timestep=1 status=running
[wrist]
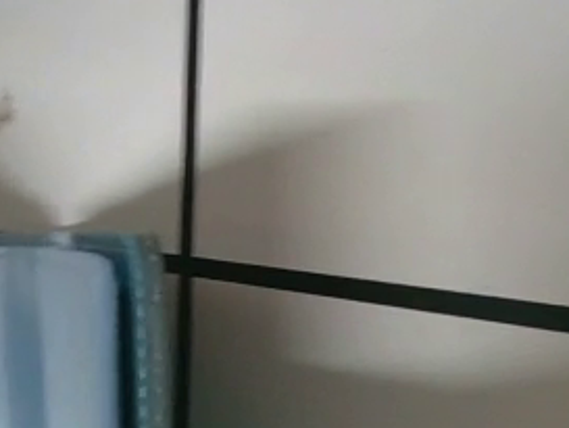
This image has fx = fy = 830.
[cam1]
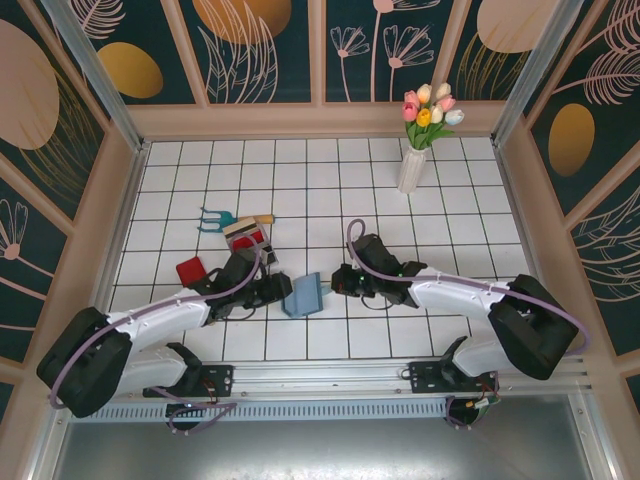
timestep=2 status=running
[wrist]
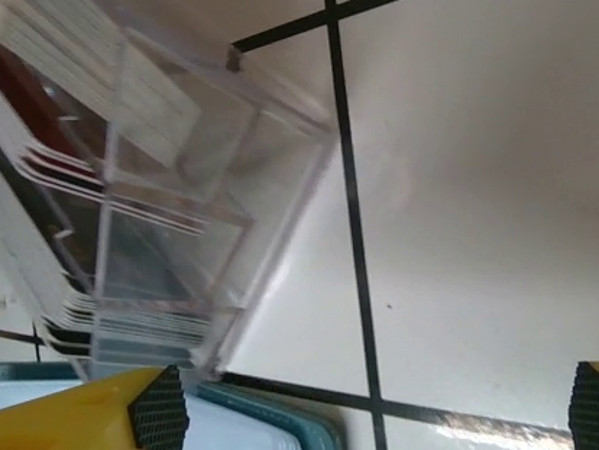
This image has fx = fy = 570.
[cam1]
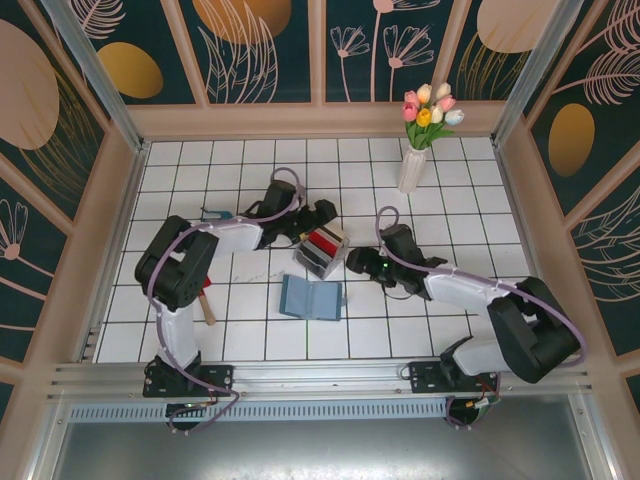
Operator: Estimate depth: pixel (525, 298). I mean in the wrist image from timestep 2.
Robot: 11.6 centimeters.
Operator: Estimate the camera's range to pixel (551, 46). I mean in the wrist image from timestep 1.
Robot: Looks like 12.2 centimeters.
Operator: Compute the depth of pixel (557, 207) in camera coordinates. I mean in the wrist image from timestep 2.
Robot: Roughly 10.9 centimeters from the viewpoint.
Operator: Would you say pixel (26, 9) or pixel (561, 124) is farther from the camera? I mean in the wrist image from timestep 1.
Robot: Pixel (26, 9) sits farther back.
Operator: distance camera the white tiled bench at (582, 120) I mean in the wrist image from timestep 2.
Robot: About 10.3 centimeters.
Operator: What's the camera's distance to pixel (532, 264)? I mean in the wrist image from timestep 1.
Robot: About 12.4 centimeters.
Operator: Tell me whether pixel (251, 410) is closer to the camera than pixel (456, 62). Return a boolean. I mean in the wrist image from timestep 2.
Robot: false
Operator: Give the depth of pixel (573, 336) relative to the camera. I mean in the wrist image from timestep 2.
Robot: That's 11.0 centimeters.
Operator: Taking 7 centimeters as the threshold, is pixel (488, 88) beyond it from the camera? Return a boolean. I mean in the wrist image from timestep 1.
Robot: true
